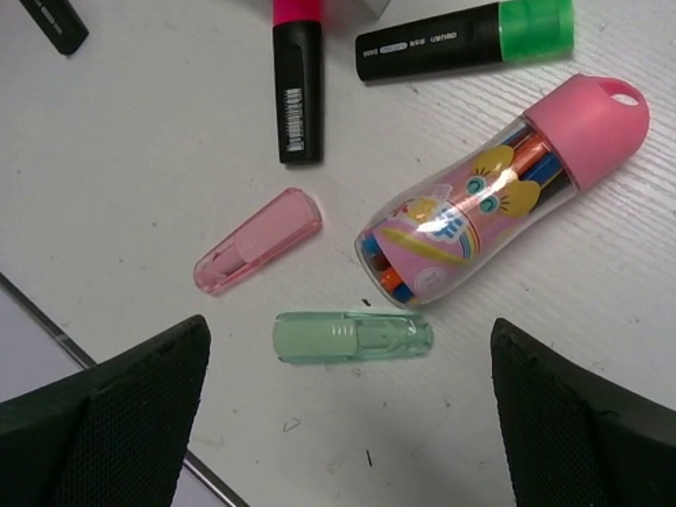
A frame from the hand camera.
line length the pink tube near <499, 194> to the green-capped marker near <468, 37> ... 8 centimetres
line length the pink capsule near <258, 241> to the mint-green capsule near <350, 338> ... 7 centimetres
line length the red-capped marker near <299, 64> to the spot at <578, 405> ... 24 centimetres
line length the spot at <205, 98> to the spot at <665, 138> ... 25 centimetres
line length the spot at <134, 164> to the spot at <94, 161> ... 3 centimetres
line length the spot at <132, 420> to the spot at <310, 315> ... 19 centimetres
